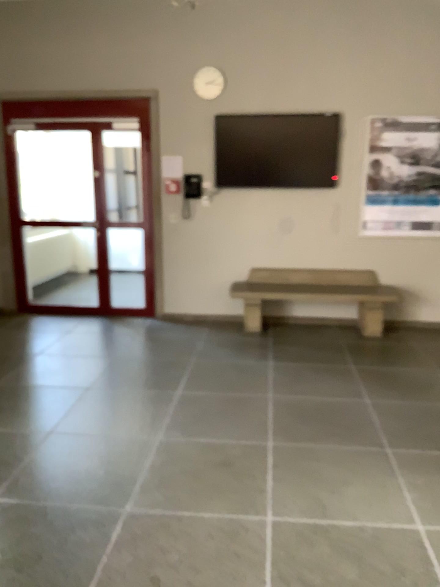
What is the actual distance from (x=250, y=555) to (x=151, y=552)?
0.42 metres

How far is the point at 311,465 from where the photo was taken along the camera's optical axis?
8.92 ft

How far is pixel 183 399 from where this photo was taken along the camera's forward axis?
3.54 metres

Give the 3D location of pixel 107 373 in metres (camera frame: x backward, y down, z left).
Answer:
(-4.00, 0.70, 0.90)

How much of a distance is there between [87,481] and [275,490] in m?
0.98

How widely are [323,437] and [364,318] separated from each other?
216 cm

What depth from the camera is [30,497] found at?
2.45 meters

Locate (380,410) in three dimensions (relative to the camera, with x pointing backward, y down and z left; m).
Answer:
(-3.36, 0.84, -1.10)

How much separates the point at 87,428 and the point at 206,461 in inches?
32.9

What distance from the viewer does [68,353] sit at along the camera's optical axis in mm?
4457

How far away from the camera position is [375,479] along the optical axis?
102 inches

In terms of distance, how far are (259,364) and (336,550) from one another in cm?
218

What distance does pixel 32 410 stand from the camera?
335cm

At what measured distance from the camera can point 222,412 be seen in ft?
10.9

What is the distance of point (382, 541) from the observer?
216 centimetres

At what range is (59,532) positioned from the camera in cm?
222

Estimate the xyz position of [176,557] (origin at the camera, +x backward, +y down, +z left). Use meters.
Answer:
(-2.06, 1.13, 0.18)
